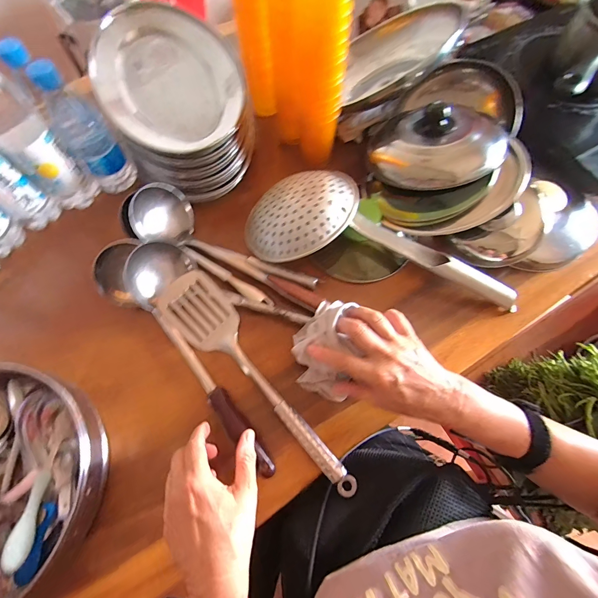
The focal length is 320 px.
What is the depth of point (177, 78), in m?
0.47
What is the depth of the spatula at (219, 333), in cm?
38.9
